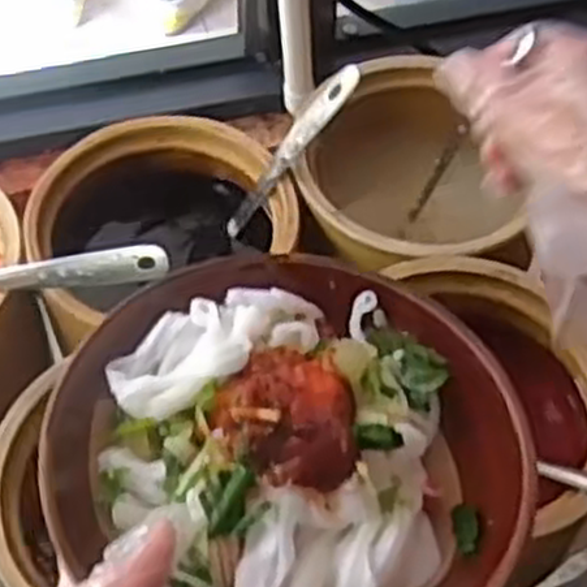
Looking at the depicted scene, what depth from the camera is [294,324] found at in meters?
0.44

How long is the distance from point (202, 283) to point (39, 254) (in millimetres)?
176

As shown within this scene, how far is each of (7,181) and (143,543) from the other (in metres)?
0.47

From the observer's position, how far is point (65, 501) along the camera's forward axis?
38.1 centimetres

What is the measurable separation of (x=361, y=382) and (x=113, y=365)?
3.96 inches

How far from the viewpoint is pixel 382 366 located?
42.8 centimetres

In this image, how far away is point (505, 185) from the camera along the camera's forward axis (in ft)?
1.72

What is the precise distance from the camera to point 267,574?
362mm

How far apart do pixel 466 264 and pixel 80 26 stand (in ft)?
6.58

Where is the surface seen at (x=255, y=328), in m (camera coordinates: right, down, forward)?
(-0.016, 0.014, 0.419)

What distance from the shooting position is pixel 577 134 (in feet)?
1.55

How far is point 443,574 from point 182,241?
0.31 metres

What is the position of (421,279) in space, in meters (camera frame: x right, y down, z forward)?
(0.072, -0.009, 0.589)

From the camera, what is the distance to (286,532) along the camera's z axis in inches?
14.49

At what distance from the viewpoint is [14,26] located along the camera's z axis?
2.32m

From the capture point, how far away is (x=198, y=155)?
637 millimetres

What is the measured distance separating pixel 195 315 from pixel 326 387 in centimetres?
6.6

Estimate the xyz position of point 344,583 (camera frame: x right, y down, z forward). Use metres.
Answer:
(0.017, 0.102, 0.369)

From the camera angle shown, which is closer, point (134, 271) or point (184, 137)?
point (134, 271)
